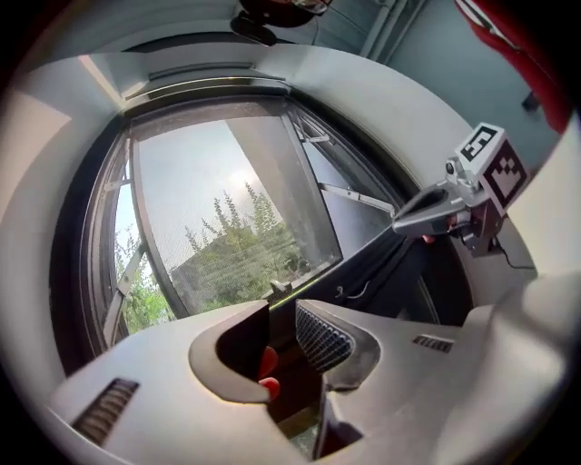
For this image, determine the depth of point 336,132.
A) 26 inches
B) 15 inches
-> B) 15 inches
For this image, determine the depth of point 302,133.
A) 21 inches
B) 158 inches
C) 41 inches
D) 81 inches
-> A) 21 inches
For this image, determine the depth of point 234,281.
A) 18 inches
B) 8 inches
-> A) 18 inches
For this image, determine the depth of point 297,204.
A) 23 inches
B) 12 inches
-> A) 23 inches
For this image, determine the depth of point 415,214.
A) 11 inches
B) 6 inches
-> B) 6 inches
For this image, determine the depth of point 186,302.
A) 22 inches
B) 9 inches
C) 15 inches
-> C) 15 inches
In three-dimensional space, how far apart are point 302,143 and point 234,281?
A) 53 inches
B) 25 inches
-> B) 25 inches
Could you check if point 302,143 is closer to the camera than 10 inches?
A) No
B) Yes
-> A) No
